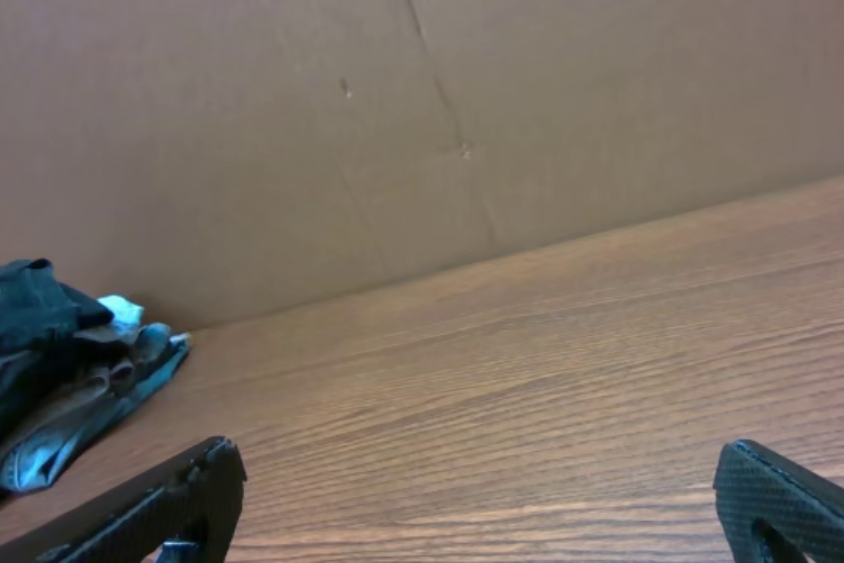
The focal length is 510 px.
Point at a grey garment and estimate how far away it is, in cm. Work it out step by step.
Pixel: (92, 404)
Edges: (66, 384), (107, 431)
Apparent size = √((107 - 66)² + (431 - 384)²) = 62 px
Actual size ≈ 6.9 cm
Distance from the camera = focal length × actual size / apparent size = 510 × 6.9 / 62 = 56.8 cm
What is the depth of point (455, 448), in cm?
37.1
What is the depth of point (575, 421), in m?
0.36
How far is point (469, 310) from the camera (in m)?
0.55
